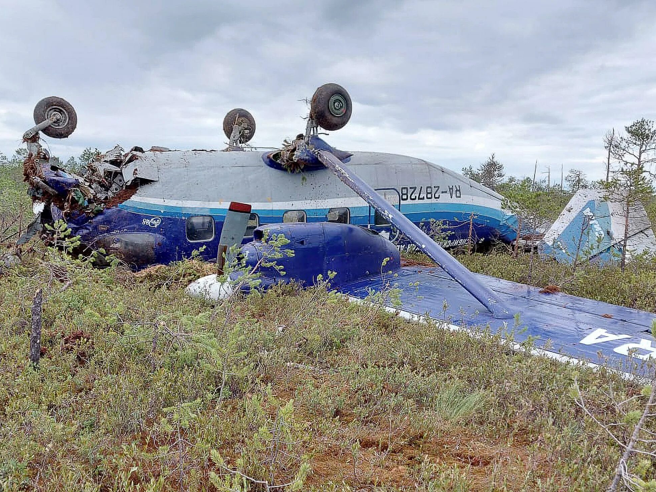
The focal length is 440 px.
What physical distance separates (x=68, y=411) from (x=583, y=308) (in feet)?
23.4

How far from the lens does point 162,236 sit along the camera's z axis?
935 centimetres

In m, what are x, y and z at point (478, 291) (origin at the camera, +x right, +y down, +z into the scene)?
(2.32, 0.69, 6.76)

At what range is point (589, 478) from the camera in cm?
308

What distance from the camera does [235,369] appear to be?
4352 millimetres

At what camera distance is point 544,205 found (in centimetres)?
1205

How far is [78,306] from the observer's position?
5.99 metres

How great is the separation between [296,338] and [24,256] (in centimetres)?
796

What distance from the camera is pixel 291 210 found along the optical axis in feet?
33.8

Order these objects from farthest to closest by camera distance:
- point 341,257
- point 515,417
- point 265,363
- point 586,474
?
point 341,257 → point 265,363 → point 515,417 → point 586,474

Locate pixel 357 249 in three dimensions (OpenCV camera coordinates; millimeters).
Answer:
(574, 62, 8459)

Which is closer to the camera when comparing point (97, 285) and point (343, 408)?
point (343, 408)

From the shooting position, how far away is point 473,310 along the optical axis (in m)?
6.91

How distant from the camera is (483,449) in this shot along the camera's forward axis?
3.64 metres

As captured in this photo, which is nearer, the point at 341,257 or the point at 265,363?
the point at 265,363

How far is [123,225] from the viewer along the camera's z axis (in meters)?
9.26

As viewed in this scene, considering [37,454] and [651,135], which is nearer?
[37,454]

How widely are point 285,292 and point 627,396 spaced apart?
4941mm

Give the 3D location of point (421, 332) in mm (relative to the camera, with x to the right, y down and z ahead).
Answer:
(1235, 1143, 5824)

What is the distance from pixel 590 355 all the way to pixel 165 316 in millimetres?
4893

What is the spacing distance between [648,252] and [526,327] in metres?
6.76

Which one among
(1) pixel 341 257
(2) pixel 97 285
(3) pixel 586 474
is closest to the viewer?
(3) pixel 586 474

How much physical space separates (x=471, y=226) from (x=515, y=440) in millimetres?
9876
